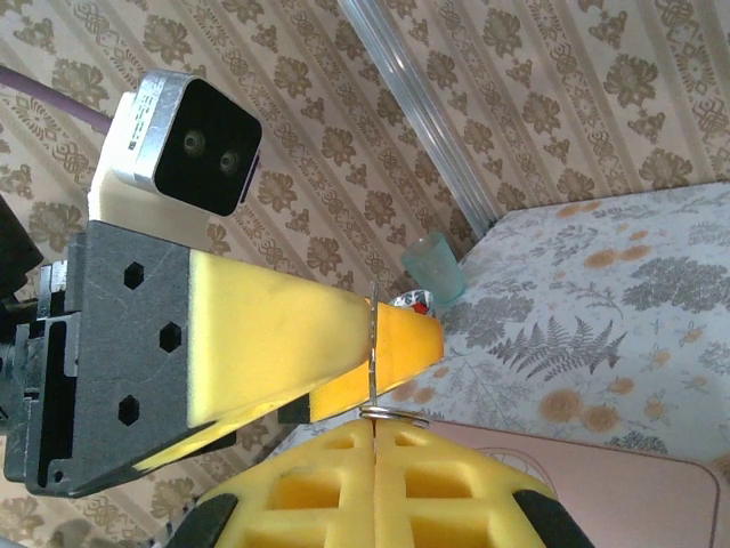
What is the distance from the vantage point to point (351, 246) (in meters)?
0.81

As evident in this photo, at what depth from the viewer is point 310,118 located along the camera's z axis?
76.7 centimetres

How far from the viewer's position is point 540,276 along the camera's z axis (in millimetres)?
620

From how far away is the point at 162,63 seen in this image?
65.7 centimetres

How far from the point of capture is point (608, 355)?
0.43 meters

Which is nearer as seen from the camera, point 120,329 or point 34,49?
point 120,329

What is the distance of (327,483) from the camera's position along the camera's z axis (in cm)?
7.2

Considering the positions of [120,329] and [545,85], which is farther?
[545,85]

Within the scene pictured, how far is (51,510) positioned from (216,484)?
0.698ft

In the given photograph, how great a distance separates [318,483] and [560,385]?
16.73 inches

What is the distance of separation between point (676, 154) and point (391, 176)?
1.470 ft

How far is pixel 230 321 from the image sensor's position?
86 millimetres

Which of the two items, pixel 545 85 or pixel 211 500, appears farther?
pixel 545 85

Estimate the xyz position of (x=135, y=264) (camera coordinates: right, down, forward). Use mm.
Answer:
(-51, -2, 97)

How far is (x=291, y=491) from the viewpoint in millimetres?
72

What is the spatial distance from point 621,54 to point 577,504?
21.63 inches

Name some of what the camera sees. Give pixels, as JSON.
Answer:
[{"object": "key", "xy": [373, 354]}]

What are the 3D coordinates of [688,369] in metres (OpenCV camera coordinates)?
(0.271, 0.081, 0.373)
